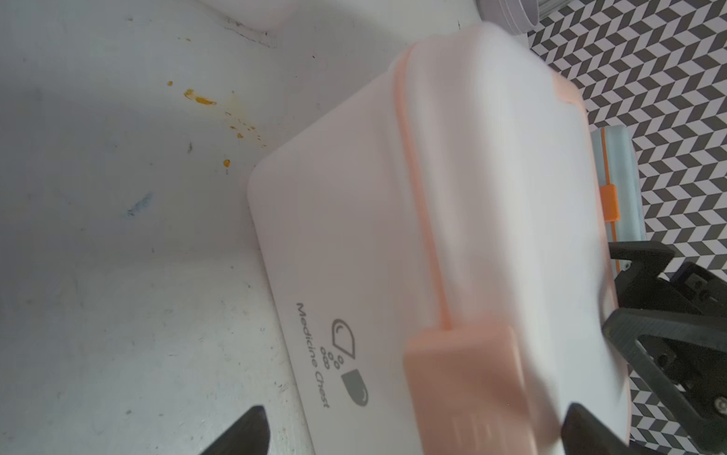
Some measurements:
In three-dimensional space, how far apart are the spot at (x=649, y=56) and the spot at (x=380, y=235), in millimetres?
Just about 752 millimetres.
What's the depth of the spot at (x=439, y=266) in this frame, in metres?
Roughly 0.099 metres from the viewpoint.
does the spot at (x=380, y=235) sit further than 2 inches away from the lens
Yes
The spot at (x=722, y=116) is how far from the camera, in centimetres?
47.5 centimetres, roughly.
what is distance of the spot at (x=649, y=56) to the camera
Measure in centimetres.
That's 54.4 centimetres.
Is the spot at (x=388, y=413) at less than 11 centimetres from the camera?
No
